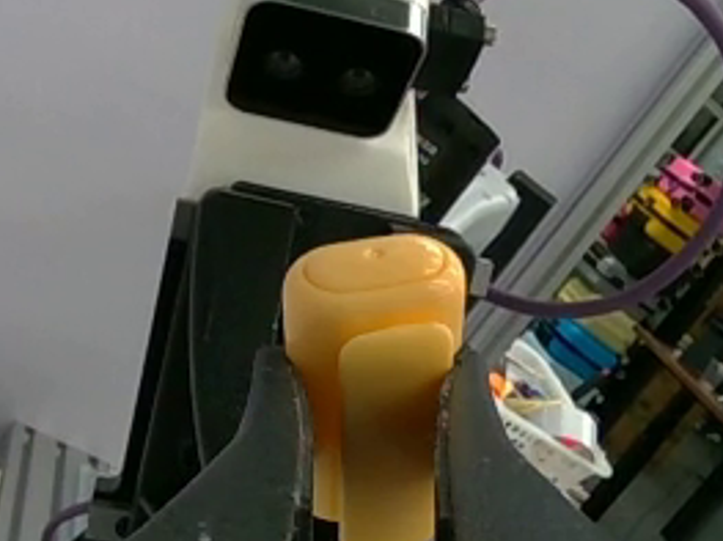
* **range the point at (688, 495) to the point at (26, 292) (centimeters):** 445.0
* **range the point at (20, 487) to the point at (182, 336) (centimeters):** 64.2
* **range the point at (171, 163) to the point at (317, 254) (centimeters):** 71.8
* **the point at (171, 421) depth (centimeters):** 25.3
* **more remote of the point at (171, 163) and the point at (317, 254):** point at (171, 163)
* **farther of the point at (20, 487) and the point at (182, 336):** point at (20, 487)
